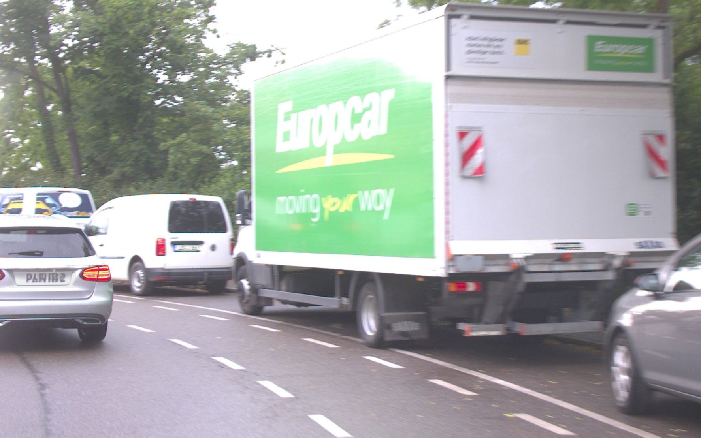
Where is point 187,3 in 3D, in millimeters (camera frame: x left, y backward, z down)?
(3957, -32888, -5194)

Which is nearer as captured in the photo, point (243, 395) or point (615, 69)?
point (243, 395)

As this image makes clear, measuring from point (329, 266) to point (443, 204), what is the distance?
3286mm

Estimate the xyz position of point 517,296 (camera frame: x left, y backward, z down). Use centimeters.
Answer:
(-159, -1292, 74)

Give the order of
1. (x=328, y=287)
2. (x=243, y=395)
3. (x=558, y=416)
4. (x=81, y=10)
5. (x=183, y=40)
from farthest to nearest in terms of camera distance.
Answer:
1. (x=81, y=10)
2. (x=183, y=40)
3. (x=328, y=287)
4. (x=243, y=395)
5. (x=558, y=416)

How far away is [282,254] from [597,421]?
8.16 meters

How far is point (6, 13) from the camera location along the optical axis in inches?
1285

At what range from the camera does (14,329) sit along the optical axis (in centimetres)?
1365

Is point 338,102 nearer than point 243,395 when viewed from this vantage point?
No

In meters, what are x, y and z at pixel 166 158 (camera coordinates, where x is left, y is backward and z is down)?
(4.48, -32.97, -1.48)

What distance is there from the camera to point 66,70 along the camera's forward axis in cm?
4075

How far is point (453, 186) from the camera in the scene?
12.6 meters

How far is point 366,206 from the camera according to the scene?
14.8 meters

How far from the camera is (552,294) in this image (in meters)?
14.0

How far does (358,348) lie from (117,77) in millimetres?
18601

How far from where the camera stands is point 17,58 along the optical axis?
33013mm

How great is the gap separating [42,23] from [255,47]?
566 centimetres

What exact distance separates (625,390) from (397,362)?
371 centimetres

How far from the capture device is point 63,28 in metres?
34.4

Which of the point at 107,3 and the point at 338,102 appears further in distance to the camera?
the point at 107,3

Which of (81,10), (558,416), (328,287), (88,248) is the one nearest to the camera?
(558,416)

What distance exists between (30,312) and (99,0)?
23806 mm

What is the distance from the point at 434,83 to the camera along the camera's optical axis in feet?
42.5
